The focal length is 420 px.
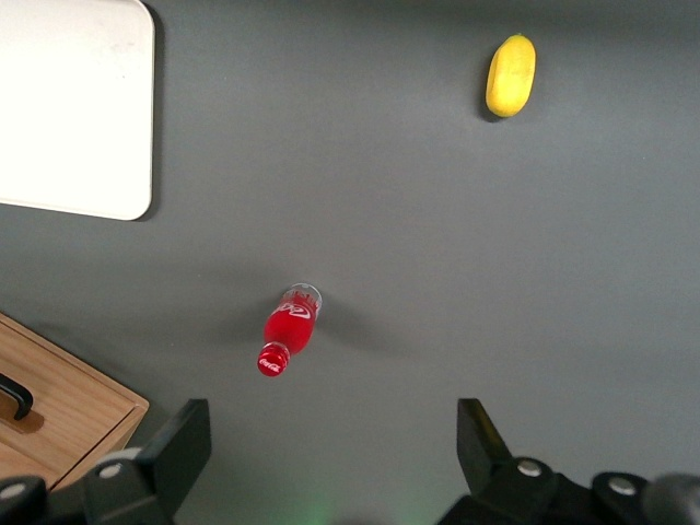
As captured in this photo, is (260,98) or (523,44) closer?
(523,44)

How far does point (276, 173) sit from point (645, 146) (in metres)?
0.473

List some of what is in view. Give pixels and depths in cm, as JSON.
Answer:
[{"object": "cabinet", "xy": [66, 406], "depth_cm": 53.8}]

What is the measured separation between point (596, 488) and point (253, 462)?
0.657 metres

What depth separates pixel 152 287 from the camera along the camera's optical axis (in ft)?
1.931

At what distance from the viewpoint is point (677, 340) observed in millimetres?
592

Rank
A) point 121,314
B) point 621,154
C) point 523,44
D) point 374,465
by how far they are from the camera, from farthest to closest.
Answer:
point 374,465
point 121,314
point 621,154
point 523,44

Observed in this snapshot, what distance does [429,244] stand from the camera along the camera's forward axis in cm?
56.5

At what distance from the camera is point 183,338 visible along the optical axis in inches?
23.90

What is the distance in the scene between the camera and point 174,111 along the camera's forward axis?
1.742 ft

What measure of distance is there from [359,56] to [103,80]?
1.055 feet

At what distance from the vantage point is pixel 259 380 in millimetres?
620

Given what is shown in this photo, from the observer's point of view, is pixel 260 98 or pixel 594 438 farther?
pixel 594 438

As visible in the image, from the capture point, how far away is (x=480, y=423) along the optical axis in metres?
0.119

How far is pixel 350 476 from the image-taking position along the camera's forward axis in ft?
2.156

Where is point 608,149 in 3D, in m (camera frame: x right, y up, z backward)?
(0.323, 0.145, -0.531)

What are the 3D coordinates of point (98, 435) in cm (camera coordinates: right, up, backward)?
(-32.6, -22.1, -53.2)

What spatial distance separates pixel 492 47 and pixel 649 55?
0.621ft
